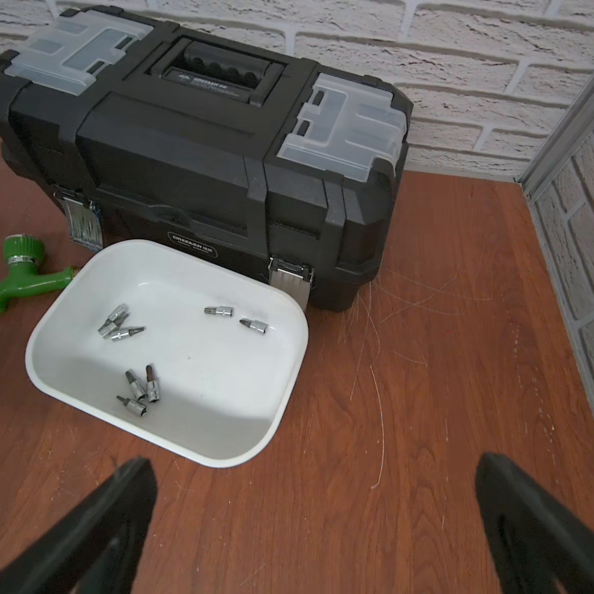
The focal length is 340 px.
1. Which way should the end effector shift to line up with the black toolbox at (190, 139), left or right?
Left
2. Determine the axial distance between the fingertips and the black toolbox at (190, 139).
25.5 cm
